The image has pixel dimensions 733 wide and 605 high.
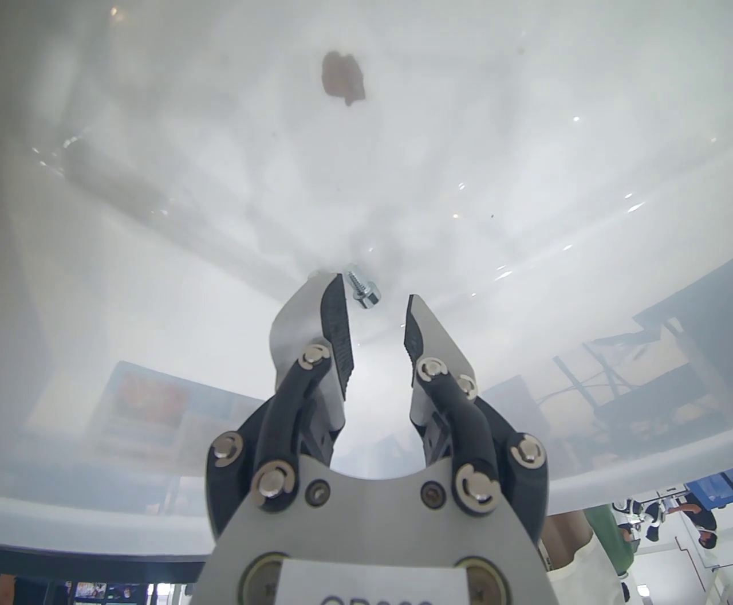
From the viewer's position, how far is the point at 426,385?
0.087m

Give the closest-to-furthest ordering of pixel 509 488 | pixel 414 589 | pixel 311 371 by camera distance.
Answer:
pixel 414 589, pixel 509 488, pixel 311 371

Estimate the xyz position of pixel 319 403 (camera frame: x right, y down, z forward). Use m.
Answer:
(-0.016, 0.033, 0.090)

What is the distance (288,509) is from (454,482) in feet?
0.124

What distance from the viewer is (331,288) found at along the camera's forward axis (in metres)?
0.121

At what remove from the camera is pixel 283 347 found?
103 millimetres

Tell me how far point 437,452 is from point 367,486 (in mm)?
28

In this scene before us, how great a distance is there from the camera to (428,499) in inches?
2.45

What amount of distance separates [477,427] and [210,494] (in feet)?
0.232

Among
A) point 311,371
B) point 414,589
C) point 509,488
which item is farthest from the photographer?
point 311,371

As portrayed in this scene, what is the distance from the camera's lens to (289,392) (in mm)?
85

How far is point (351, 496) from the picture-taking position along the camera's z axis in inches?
2.39

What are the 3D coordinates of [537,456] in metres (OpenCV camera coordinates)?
(0.045, 0.041, 0.071)

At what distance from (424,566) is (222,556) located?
0.132ft

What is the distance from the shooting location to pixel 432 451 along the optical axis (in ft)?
0.275

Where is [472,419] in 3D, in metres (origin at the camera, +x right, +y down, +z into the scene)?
(0.029, 0.032, 0.075)

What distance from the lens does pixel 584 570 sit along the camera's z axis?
1.959ft

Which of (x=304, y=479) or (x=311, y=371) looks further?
(x=311, y=371)

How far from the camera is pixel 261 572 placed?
5.0 centimetres

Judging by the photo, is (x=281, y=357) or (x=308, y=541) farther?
(x=281, y=357)

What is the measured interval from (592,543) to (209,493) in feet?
3.403

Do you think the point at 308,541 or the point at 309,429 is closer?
the point at 308,541

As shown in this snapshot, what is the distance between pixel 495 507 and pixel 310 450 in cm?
5.0
